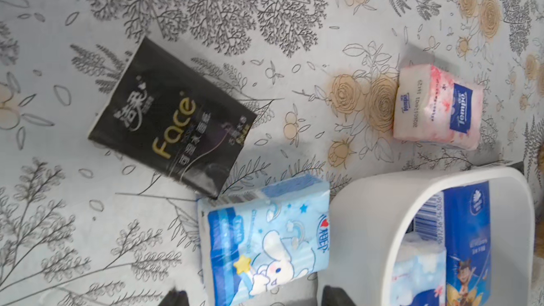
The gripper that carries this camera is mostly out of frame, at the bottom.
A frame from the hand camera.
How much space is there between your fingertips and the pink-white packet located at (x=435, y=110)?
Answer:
Looks like 18.4 centimetres.
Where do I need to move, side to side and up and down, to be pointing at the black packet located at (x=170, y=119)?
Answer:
It needs 3.5 centimetres to the left and 4.1 centimetres up.
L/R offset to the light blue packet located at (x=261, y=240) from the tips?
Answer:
I'd say 0.5 centimetres to the right.
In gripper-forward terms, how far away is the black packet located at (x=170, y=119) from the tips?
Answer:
Close to 5.1 centimetres.
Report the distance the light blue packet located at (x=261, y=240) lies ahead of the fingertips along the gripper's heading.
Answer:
The light blue packet located at (x=261, y=240): 4.4 centimetres.
